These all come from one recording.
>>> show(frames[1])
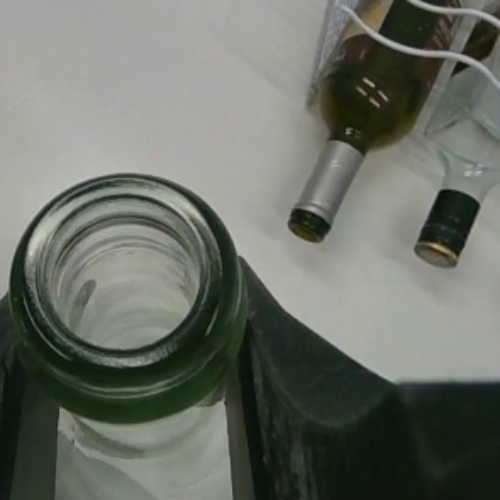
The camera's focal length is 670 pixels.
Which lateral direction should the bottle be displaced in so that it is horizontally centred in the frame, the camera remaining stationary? left
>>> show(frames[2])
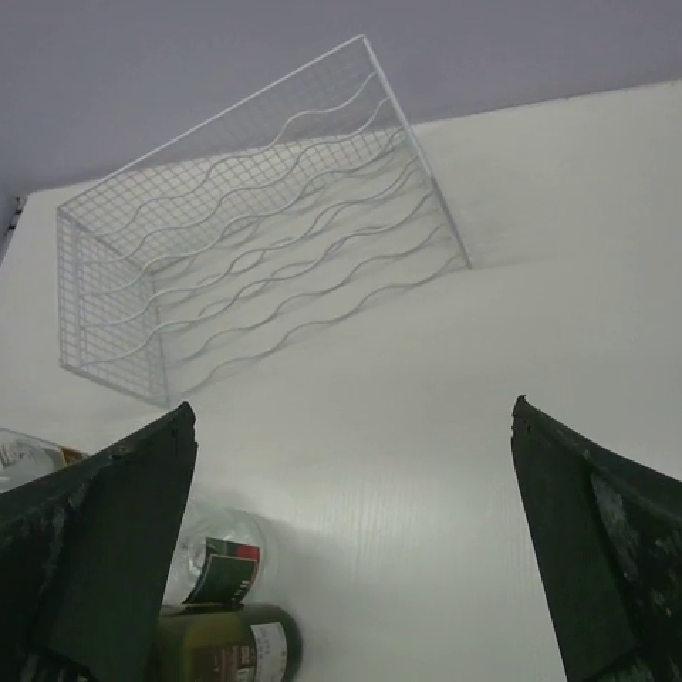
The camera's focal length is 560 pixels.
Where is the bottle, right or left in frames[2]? left
